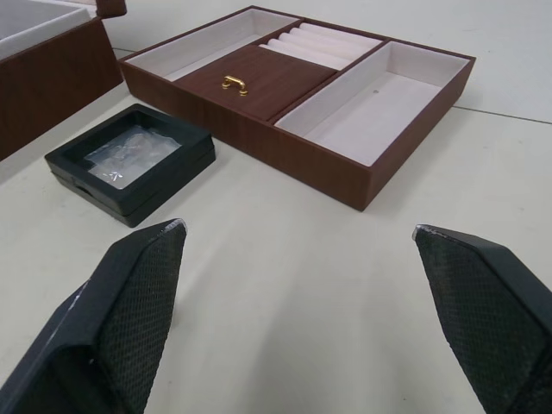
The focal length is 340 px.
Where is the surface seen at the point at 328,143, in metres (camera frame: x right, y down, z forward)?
(0.033, -0.039, 0.208)

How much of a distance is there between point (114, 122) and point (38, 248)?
8.8 centimetres

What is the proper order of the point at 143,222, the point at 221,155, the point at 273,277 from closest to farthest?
the point at 273,277 < the point at 143,222 < the point at 221,155

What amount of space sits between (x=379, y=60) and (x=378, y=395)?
22.8 centimetres

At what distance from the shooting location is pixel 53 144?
0.743 feet

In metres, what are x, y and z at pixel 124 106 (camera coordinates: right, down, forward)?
(-0.115, -0.078, 0.257)

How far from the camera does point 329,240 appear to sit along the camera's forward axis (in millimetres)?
163

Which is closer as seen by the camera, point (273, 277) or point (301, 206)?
point (273, 277)

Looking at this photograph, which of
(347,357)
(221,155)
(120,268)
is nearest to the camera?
(120,268)

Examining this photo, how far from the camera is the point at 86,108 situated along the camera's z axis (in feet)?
0.844

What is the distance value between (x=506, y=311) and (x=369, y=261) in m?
0.090

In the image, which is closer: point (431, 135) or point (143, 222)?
point (143, 222)

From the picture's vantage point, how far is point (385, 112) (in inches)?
9.04

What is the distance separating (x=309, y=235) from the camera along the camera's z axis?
16.6cm

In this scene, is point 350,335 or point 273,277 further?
point 273,277

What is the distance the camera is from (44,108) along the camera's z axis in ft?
0.757

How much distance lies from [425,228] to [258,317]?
75mm

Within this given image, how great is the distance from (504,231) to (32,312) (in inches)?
8.61

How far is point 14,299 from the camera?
146mm

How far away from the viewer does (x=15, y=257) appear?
163mm

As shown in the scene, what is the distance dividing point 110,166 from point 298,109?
11.5cm

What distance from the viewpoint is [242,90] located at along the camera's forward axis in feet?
0.681

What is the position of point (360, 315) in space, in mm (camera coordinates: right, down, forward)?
(35, 43, 135)
